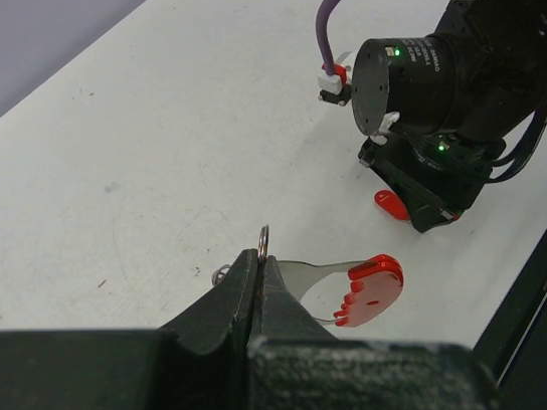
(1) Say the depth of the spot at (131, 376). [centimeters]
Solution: approximately 3.1 centimeters
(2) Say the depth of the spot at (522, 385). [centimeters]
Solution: approximately 34.0 centimeters
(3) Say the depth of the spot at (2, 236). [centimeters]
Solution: approximately 49.7 centimeters
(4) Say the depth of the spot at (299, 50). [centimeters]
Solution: approximately 58.2 centimeters
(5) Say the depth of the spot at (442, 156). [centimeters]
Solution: approximately 28.9 centimeters
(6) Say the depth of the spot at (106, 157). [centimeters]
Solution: approximately 53.6 centimeters
